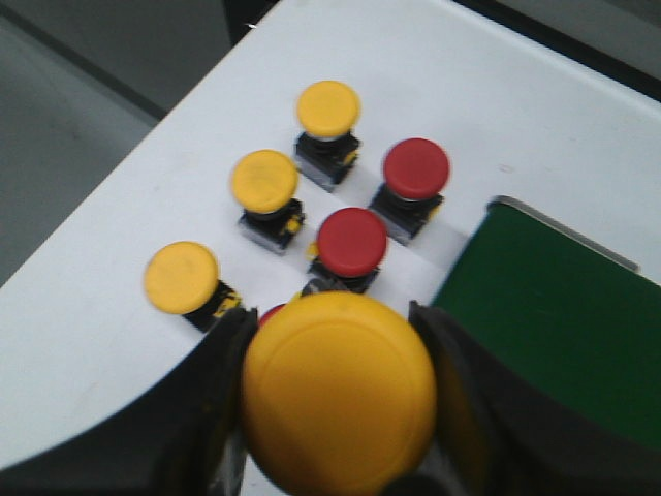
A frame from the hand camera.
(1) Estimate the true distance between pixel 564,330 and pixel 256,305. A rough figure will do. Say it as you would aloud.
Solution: Eighteen centimetres.
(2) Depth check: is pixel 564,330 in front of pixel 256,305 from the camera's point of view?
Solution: Yes.
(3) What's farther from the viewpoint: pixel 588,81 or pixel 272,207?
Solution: Pixel 588,81.
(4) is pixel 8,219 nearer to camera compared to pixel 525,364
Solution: No.
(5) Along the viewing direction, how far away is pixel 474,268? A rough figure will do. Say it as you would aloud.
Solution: Twenty-six centimetres.
